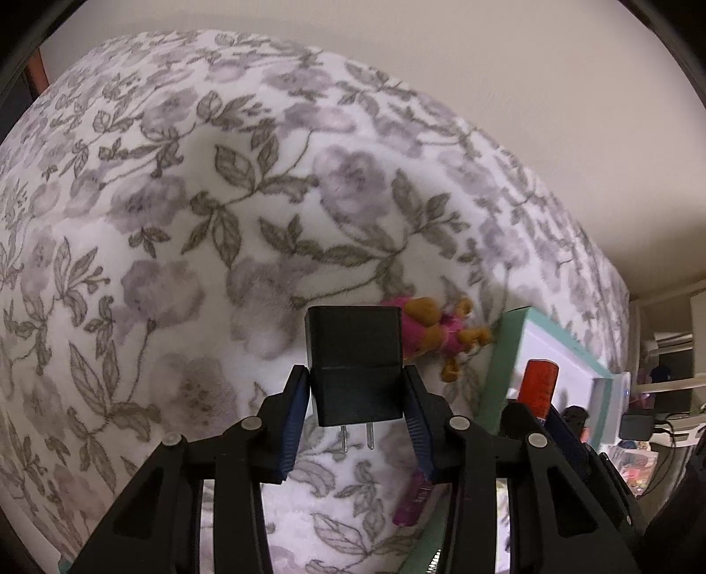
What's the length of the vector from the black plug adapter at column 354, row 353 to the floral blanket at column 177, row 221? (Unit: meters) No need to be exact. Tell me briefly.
roughly 0.16 m
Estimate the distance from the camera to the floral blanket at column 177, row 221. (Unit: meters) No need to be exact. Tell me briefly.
Around 0.16 m.
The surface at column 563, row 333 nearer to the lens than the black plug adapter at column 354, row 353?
No.
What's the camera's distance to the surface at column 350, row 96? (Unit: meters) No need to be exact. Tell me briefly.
About 0.22 m from the camera.
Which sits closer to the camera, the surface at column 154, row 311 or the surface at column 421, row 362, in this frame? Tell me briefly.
The surface at column 154, row 311 is in front.
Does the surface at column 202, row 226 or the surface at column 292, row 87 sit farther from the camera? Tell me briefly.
It's the surface at column 292, row 87.
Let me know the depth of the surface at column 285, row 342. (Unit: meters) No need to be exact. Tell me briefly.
Estimated at 0.16 m.
